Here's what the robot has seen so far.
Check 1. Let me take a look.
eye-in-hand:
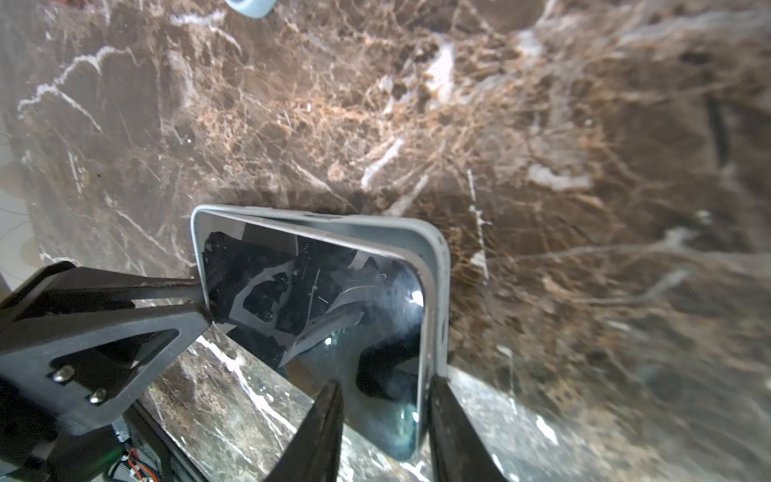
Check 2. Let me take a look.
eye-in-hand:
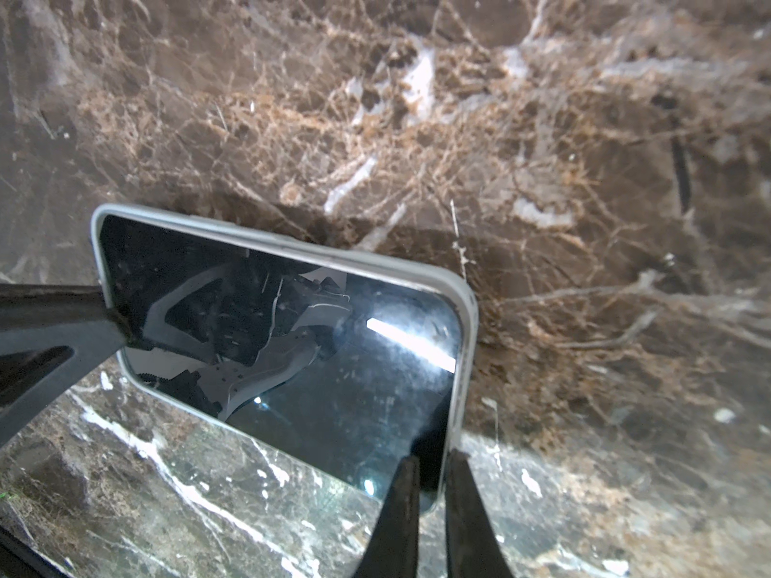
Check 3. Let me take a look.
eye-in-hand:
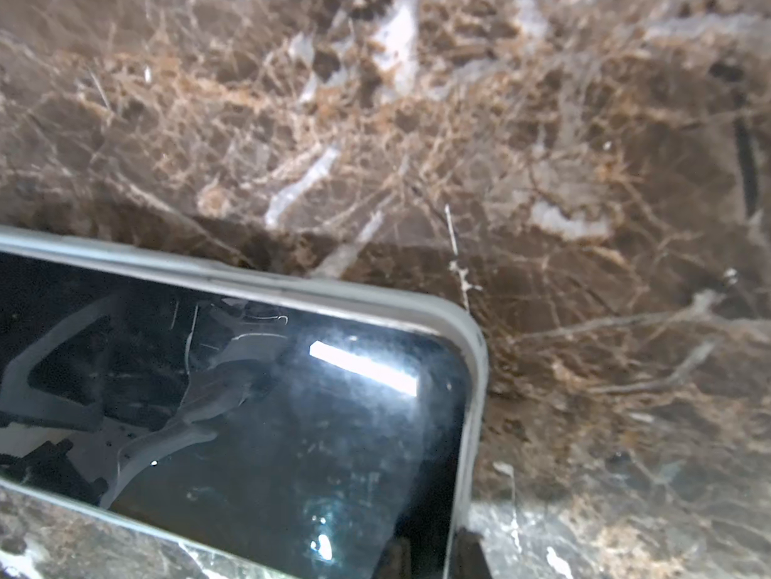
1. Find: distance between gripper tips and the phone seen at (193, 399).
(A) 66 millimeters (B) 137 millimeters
A
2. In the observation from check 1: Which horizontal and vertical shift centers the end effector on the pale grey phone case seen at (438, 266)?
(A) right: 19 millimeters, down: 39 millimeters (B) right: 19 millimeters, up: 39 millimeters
B
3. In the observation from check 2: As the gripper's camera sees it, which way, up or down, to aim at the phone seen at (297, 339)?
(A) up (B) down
A
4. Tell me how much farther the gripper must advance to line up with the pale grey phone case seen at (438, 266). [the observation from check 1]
15 millimeters
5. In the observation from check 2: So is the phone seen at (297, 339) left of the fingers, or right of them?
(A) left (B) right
A
